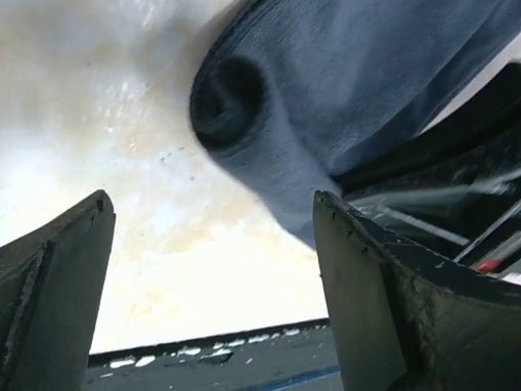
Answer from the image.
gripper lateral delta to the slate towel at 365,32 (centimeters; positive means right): +7
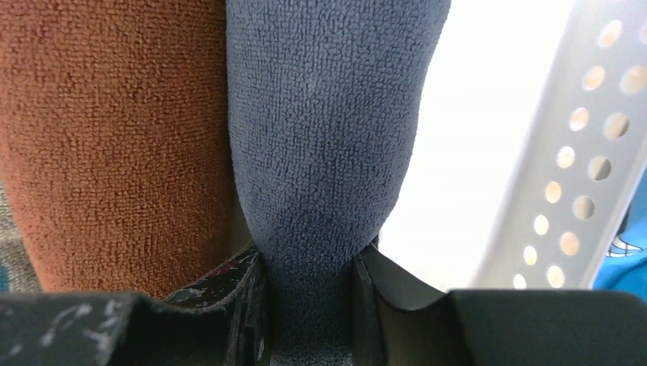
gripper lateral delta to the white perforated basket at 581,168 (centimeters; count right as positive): +11
